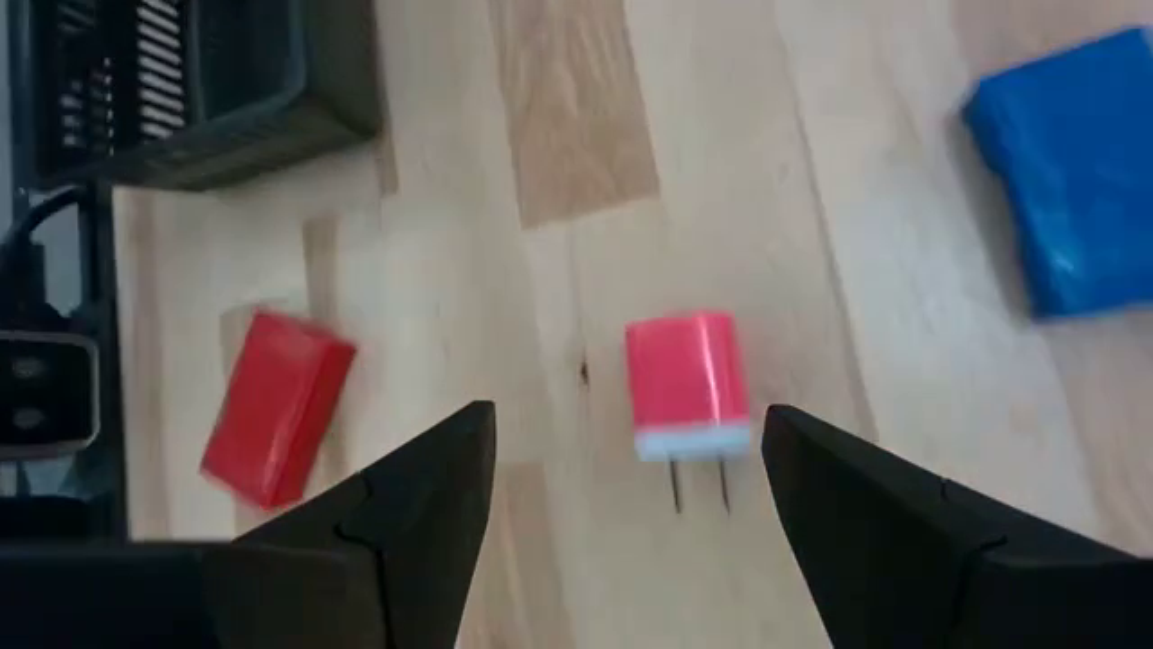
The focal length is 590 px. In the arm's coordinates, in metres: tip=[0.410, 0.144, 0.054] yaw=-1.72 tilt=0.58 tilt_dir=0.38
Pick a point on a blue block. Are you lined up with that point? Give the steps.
Blue block: at (1076, 166)
Spot straight below the gripper: (665, 423)
Gap right in the image ≈ 0.093 m
Gap up in the image ≈ 0.058 m
Image right, in the arm's axes = (cos(yaw), sin(yaw)) = (cos(-1.72), sin(-1.72)) = (-0.149, -0.989)
Image up, in the arm's axes = (-sin(yaw), cos(yaw)) = (0.989, -0.149)
Move = gap right · image right + gap up · image up = 0.093 · (-0.149, -0.989) + 0.058 · (0.989, -0.149) = (0.044, -0.101) m
New position = tip + move = (0.410, 0.144) + (0.044, -0.101) = (0.454, 0.043) m
Length of the move = √(0.044² + (-0.101)²) = 0.110 m
Lined up (within 0.02 m)? 0.110 ≥ 0.02, so no
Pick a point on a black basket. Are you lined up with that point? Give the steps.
Black basket: at (181, 82)
Spot straight below the gripper: (665, 423)
Gap right in the image ≈ -0.197 m
Gap up in the image ≈ 0.133 m
Image right, in the arm's axes = (cos(yaw), sin(yaw)) = (cos(-1.72), sin(-1.72)) = (-0.149, -0.989)
Image up, in the arm's axes = (-sin(yaw), cos(yaw)) = (0.989, -0.149)
Move = gap right · image right + gap up · image up = -0.197 · (-0.149, -0.989) + 0.133 · (0.989, -0.149) = (0.161, 0.175) m
New position = tip + move = (0.410, 0.144) + (0.161, 0.175) = (0.571, 0.319) m
Length of the move = √(0.161² + 0.175²) = 0.238 m
Lined up (within 0.02 m)? 0.238 ≥ 0.02, so no
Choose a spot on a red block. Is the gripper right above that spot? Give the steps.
Red block: at (272, 406)
Spot straight below the gripper: (665, 423)
Gap right in the image ≈ -0.134 m
Gap up in the image ≈ 0.003 m
Image right, in the arm's axes = (cos(yaw), sin(yaw)) = (cos(-1.72), sin(-1.72)) = (-0.149, -0.989)
Image up, in the arm's axes = (-sin(yaw), cos(yaw)) = (0.989, -0.149)
Move = gap right · image right + gap up · image up = -0.134 · (-0.149, -0.989) + 0.003 · (0.989, -0.149) = (0.023, 0.132) m
New position = tip + move = (0.410, 0.144) + (0.023, 0.132) = (0.433, 0.276) m
Length of the move = √(0.023² + 0.132²) = 0.134 m
Lined up (within 0.02 m)? 0.134 ≥ 0.02, so no
